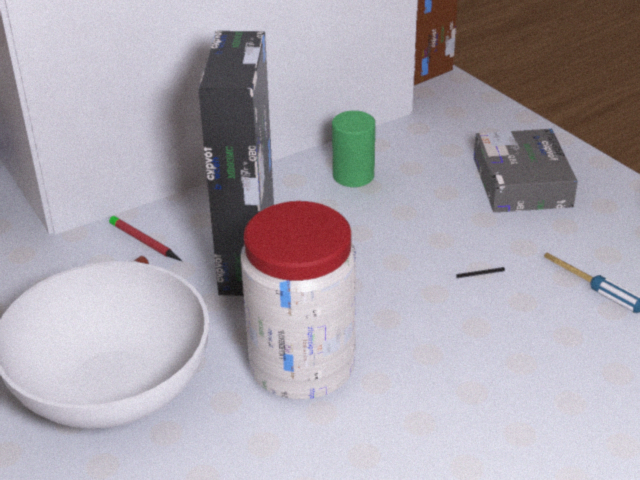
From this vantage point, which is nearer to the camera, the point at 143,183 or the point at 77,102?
the point at 77,102

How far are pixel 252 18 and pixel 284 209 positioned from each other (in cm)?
23.9

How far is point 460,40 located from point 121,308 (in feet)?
7.15

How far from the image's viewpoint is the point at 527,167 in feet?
3.04

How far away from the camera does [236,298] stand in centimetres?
84.1

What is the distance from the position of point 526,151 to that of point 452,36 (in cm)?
19.9

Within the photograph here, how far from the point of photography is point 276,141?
981 millimetres

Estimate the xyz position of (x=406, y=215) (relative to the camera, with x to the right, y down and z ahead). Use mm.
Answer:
(74, -21, 922)

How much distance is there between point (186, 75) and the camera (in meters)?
0.89

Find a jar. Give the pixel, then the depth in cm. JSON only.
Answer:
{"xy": [299, 299], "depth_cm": 69.1}

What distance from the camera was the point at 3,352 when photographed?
0.74 meters

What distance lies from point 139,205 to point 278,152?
139mm

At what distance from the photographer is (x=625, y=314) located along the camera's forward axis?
82.0 cm

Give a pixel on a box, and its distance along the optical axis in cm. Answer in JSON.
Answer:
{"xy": [235, 145], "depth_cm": 75.5}

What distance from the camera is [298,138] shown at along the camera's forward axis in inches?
39.08

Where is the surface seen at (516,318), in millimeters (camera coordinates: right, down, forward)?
(149, 60, 819)

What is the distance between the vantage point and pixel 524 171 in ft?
3.02

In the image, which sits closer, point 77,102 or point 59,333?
point 59,333

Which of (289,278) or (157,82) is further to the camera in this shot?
(157,82)
